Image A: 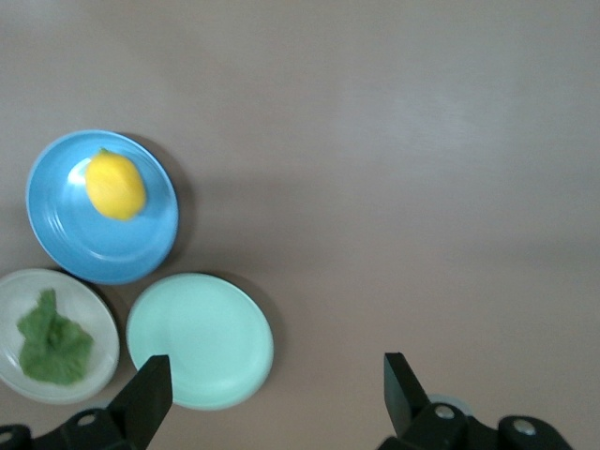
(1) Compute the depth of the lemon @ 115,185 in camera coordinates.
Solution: 42 cm
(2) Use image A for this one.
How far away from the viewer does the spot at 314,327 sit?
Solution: 50 cm
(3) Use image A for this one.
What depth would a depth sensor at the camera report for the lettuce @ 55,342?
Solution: 50 cm
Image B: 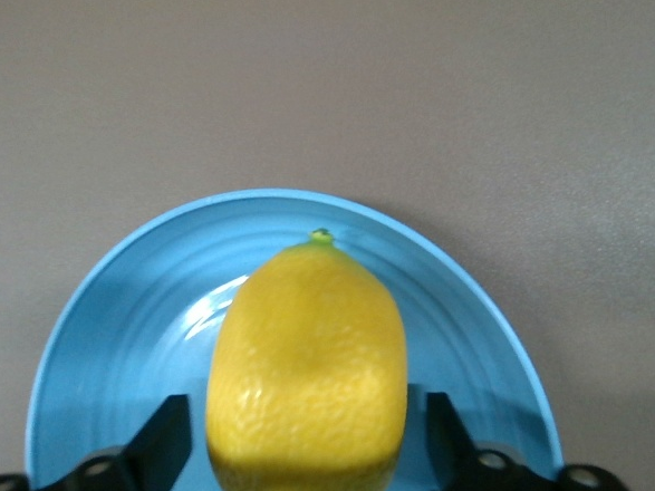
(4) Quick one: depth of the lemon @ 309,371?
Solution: 11 cm
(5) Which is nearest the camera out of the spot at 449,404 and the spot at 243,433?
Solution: The spot at 243,433
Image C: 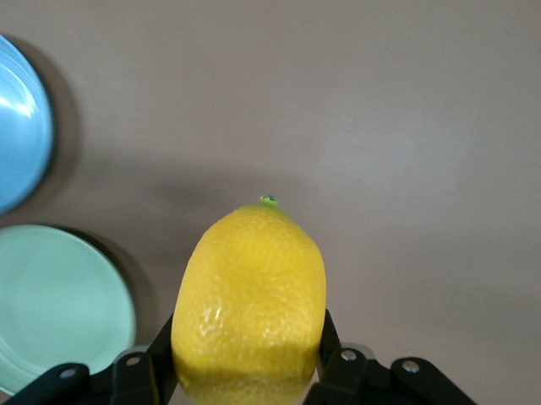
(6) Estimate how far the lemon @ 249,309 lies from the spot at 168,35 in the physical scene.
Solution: 31 cm
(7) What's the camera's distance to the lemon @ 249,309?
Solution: 11 cm
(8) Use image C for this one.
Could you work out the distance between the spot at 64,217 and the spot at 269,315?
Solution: 33 cm
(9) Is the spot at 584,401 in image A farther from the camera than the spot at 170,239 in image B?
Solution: Yes
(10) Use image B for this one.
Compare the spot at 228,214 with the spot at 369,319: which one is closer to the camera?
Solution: The spot at 369,319
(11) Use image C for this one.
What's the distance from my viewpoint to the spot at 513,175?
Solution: 32 cm
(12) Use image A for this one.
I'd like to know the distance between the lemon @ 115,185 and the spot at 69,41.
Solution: 20 cm
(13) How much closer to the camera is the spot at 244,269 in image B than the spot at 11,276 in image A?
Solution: 32 cm
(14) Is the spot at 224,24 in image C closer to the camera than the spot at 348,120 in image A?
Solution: Yes
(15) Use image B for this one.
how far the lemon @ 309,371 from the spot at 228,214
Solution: 7 cm
